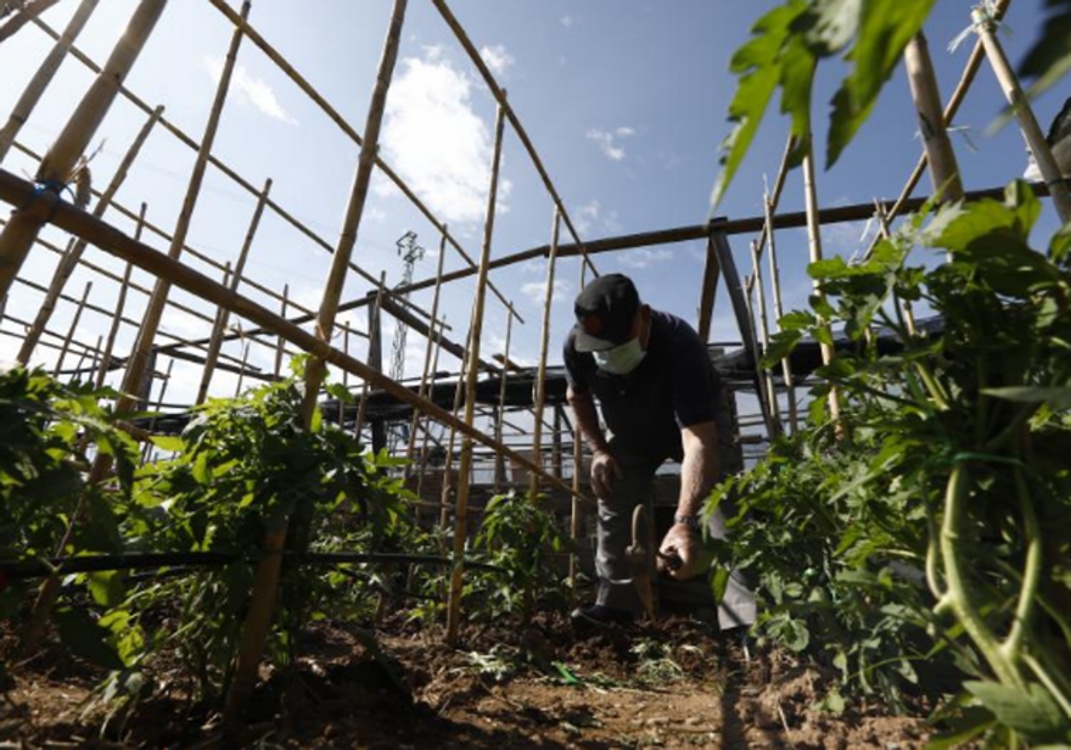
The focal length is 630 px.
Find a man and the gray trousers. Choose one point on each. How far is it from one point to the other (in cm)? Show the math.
Man: pixel (643, 438), depth ≈ 238.6 cm
Gray trousers: pixel (622, 540), depth ≈ 242.2 cm
Gap across the image ≈ 40.4 cm
Depth gap = 242.2 − 238.6 = 3.6 cm
Distance = √(gap across the image² + depth gap²) = √(40.4² + 3.6²) = 40.6 cm
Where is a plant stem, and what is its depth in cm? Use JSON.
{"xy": [961, 585], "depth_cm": 70.7}
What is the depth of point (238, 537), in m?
1.13
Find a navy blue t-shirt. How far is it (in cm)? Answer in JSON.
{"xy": [652, 389], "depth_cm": 225.9}
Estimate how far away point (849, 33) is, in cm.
52.8
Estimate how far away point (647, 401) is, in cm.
228.7
